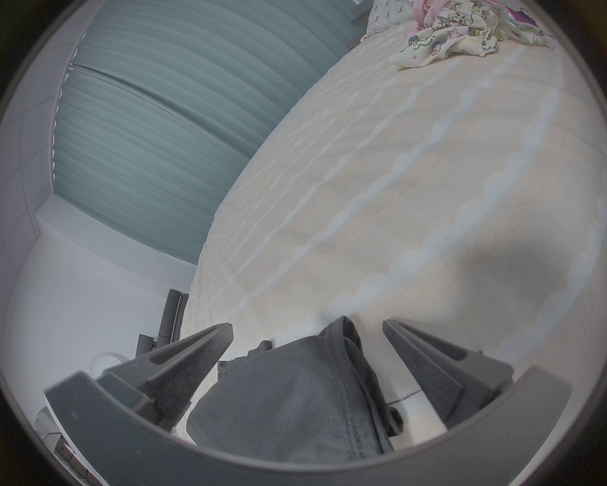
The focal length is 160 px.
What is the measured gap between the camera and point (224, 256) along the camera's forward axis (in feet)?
1.44

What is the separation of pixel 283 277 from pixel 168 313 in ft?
7.15

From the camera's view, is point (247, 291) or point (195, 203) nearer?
point (247, 291)

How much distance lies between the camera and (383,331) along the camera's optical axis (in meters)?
0.09

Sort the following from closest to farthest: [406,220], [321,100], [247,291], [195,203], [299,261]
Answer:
[406,220] → [299,261] → [247,291] → [321,100] → [195,203]

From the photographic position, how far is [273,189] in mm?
347

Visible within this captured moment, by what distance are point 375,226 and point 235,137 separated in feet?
4.88

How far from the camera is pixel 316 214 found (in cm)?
19.3

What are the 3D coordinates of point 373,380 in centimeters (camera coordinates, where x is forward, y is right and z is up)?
(7.7, 4.3, -8.3)

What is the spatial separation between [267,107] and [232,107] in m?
0.28

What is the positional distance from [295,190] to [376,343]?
234 mm

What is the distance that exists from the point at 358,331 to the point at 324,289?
4.7 centimetres

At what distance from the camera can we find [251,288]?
9.58 inches

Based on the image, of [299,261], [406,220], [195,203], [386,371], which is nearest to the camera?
[386,371]

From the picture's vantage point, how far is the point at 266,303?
197mm

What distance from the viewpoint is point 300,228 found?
206 mm

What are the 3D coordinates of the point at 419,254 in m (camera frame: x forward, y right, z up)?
(0.093, 0.076, -0.007)

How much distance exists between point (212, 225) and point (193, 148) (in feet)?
2.51

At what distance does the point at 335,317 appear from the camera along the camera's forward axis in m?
0.12

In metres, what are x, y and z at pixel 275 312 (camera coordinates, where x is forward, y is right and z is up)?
(0.178, -0.032, -0.079)

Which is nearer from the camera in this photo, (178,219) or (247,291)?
(247,291)

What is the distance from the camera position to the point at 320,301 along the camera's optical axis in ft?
0.46

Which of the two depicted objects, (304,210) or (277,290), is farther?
(304,210)
